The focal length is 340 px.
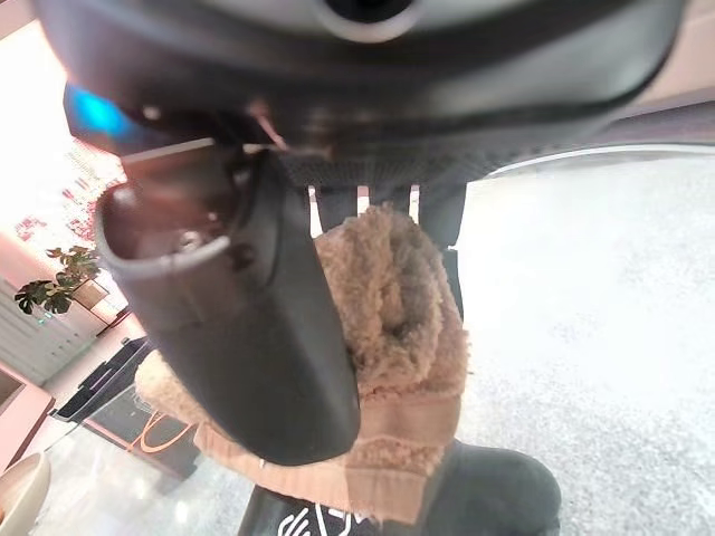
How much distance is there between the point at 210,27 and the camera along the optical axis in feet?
0.132

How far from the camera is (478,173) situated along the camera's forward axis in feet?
0.245

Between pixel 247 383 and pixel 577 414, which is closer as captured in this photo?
pixel 247 383

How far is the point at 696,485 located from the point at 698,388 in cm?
11.9

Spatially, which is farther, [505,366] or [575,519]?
[505,366]

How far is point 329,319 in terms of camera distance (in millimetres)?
74

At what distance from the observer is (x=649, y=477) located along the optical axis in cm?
32.4

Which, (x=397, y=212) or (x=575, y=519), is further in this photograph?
(x=575, y=519)

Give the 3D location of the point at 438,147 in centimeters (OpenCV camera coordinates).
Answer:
(1.6, -2.4, 6.3)

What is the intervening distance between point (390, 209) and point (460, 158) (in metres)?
0.035

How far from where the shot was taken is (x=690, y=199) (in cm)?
60.5

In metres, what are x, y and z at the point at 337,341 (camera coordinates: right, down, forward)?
(-0.004, 0.014, 0.078)

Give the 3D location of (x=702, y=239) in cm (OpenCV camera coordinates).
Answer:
(56.2, -6.3, 53.6)

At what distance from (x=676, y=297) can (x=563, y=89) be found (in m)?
0.615

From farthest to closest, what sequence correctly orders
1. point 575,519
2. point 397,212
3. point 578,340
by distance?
point 578,340
point 575,519
point 397,212

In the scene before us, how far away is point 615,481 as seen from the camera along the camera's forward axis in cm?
33.6

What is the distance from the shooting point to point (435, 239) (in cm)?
10.4

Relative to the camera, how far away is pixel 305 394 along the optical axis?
73mm

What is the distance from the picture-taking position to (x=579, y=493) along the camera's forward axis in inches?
13.61

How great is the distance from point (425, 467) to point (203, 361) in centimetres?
7.5

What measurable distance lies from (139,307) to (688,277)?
69.3cm

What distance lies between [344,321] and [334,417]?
2.3 cm

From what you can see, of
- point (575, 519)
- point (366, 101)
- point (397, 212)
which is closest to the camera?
point (366, 101)
